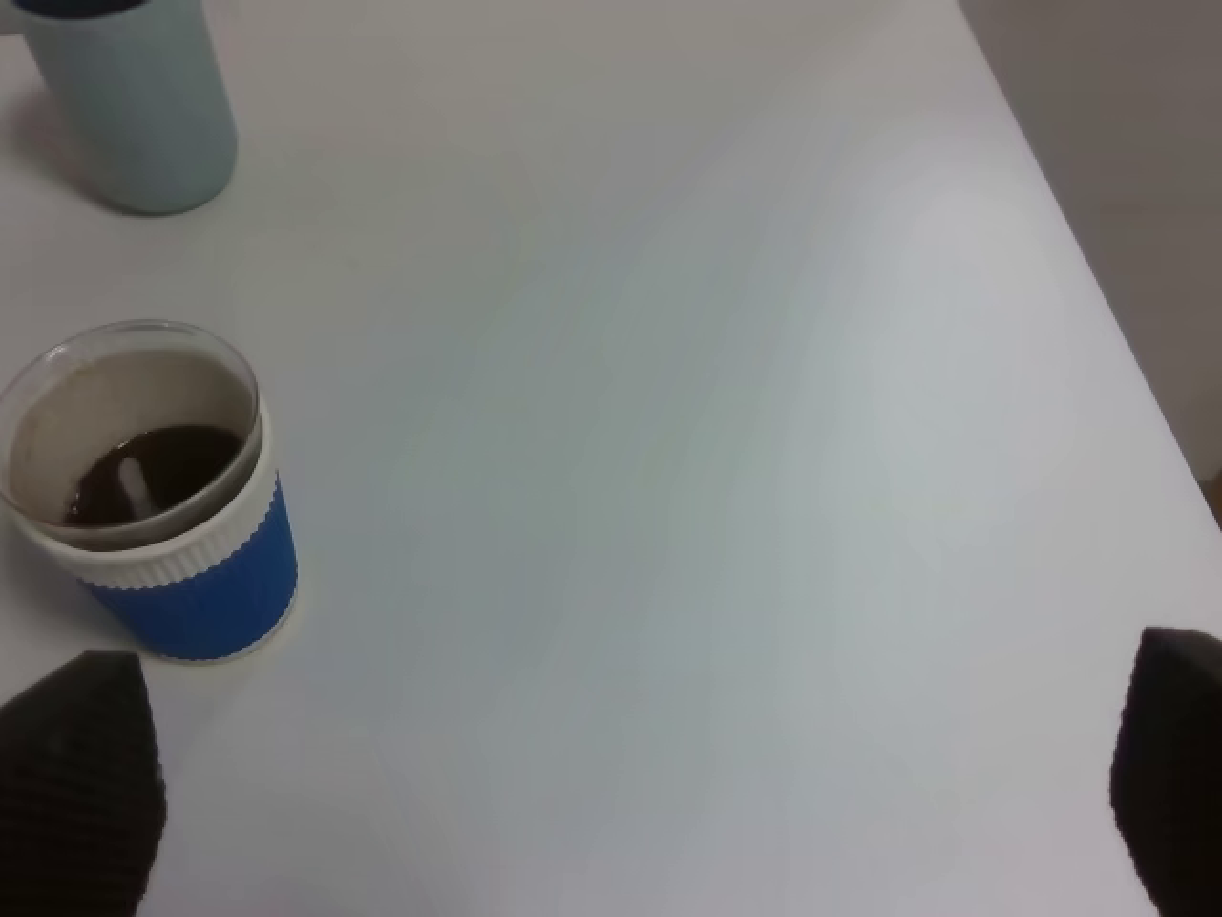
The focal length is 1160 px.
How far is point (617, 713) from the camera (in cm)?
37.2
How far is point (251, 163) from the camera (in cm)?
52.9
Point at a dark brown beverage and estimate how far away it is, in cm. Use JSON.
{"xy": [176, 463], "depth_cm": 33.7}
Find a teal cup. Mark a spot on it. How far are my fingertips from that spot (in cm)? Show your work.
Where the fingertips would meet: pixel (639, 749), depth: about 12.0 cm
Teal cup: pixel (128, 67), depth: about 44.2 cm
Forward = object depth - fingertip depth = 44.2 - 12.0 = 32.2 cm
Right of the fingertips: about -18.5 cm
Down from the fingertips: about -17.7 cm
Straight-line distance = sqrt(forward^2 + right^2 + down^2) = sqrt(32.2^2 + (-18.5)^2 + (-17.7)^2) = 41.1 cm
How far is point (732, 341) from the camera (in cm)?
48.1
